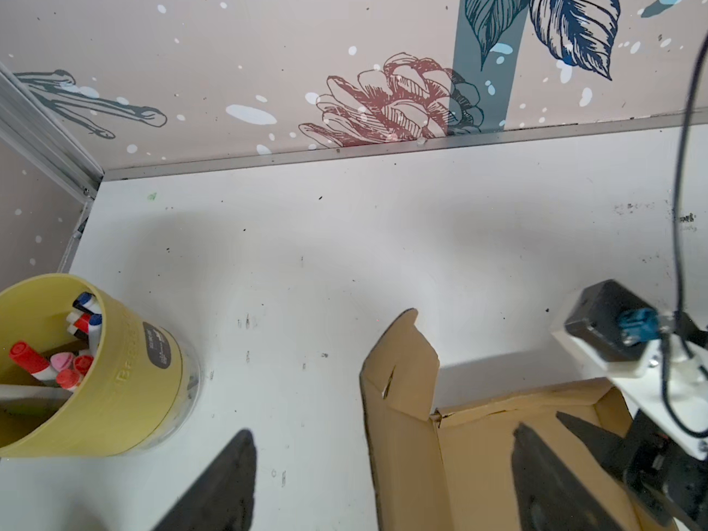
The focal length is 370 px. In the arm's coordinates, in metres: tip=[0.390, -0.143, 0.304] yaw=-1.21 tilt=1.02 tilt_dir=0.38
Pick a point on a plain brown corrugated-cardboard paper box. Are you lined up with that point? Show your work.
Plain brown corrugated-cardboard paper box: at (468, 433)
Going straight down, the gripper lands at: (390, 470)
Gap right in the picture ≈ 0.076 m
Gap up in the picture ≈ 0.027 m
Picture right, in the arm's axes = (cos(yaw), sin(yaw)) = (cos(-1.21), sin(-1.21)) = (0.353, -0.936)
Picture up, in the arm's axes = (-sin(yaw), cos(yaw)) = (0.936, 0.353)
Move = gap right × picture right + gap up × picture up = 0.076 × (0.353, -0.936) + 0.027 × (0.936, 0.353) = (0.052, -0.062) m
Goal = tip + move = (0.390, -0.143) + (0.052, -0.062) = (0.442, -0.205) m
Distance to move = √(0.052² + (-0.062)²) = 0.081 m
Lined up (within 0.02 m)? 0.081 ≥ 0.02, so no
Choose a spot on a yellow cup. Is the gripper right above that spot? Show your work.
Yellow cup: at (130, 403)
Going straight down, the gripper lands at: (390, 470)
Gap right in the picture ≈ -0.199 m
Gap up in the picture ≈ 0.041 m
Picture right, in the arm's axes = (cos(yaw), sin(yaw)) = (cos(-1.21), sin(-1.21)) = (0.353, -0.936)
Picture up, in the arm's axes = (-sin(yaw), cos(yaw)) = (0.936, 0.353)
Move = gap right × picture right + gap up × picture up = -0.199 × (0.353, -0.936) + 0.041 × (0.936, 0.353) = (-0.032, 0.201) m
Goal = tip + move = (0.390, -0.143) + (-0.032, 0.201) = (0.358, 0.058) m
Distance to move = √((-0.032)² + 0.201²) = 0.204 m
Lined up (within 0.02 m)? 0.204 ≥ 0.02, so no
